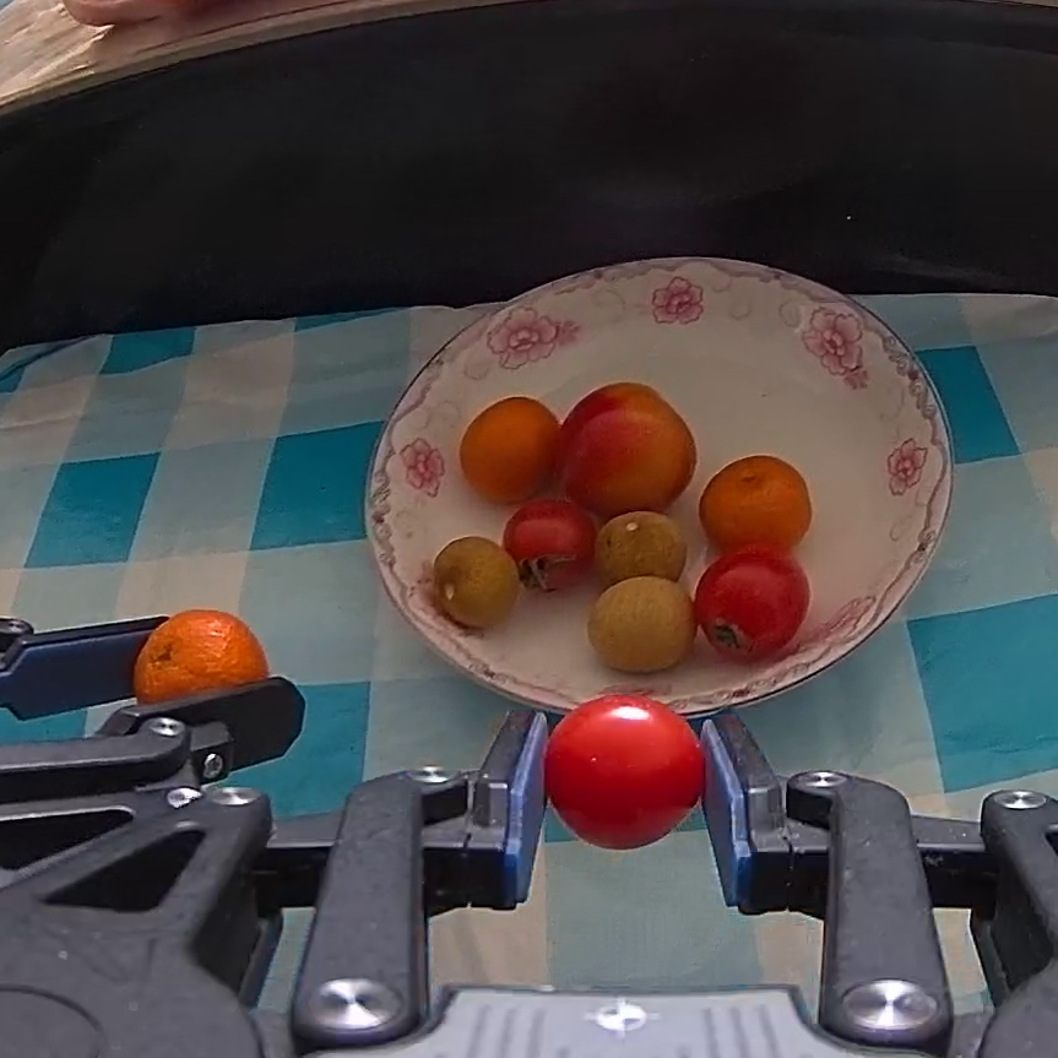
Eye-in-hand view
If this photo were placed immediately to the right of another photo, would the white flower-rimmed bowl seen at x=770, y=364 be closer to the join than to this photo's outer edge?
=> No.
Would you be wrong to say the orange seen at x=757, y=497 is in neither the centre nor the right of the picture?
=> Yes.
